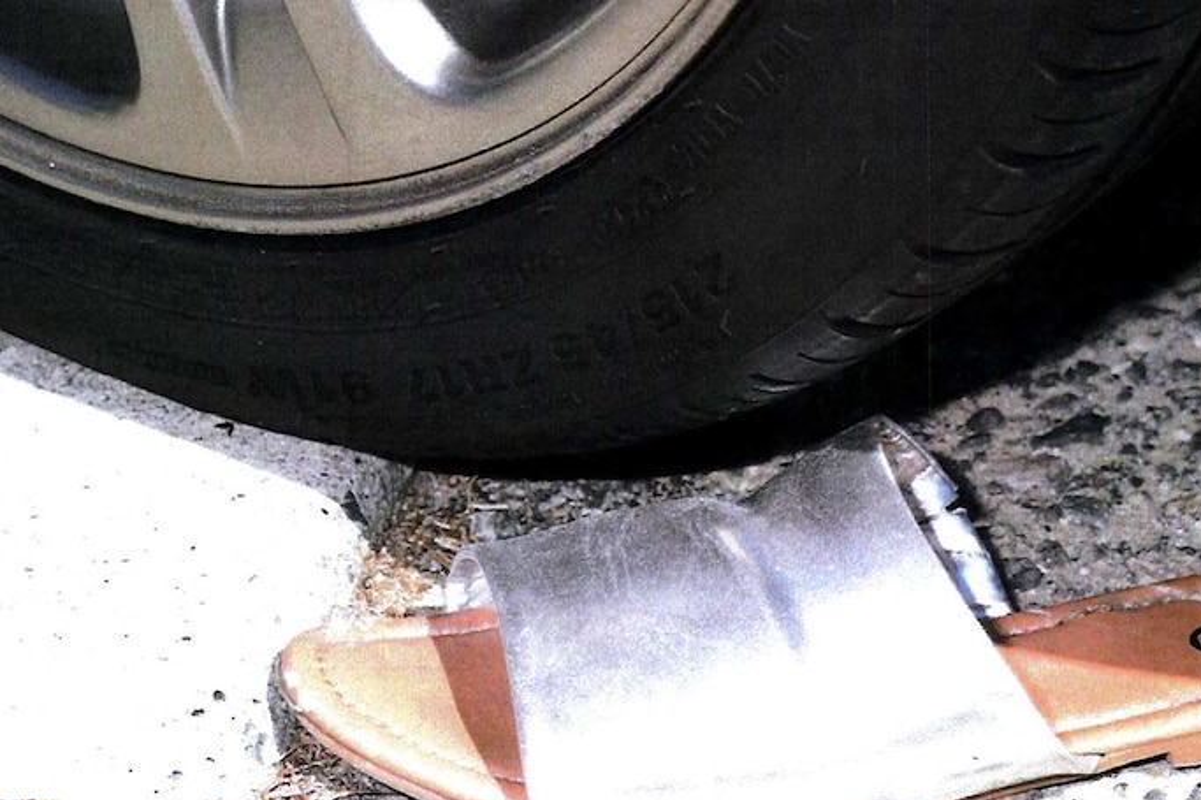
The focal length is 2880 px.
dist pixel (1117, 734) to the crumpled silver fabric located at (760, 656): 8.6 centimeters
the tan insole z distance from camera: 69.1 centimeters
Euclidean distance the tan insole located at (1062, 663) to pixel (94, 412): 26.2 centimeters
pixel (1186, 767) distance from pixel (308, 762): 21.1 centimeters
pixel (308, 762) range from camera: 69.4 centimeters
